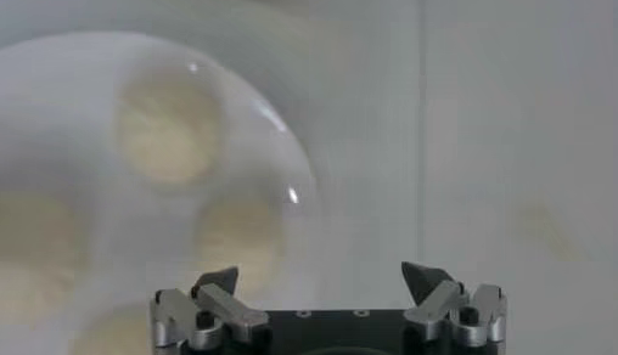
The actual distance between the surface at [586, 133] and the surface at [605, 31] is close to 201 mm.
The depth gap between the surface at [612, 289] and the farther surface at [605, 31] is 113 mm.
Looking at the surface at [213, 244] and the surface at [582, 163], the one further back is the surface at [582, 163].
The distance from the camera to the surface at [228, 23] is 346 mm.
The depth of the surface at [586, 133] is 547 mm.
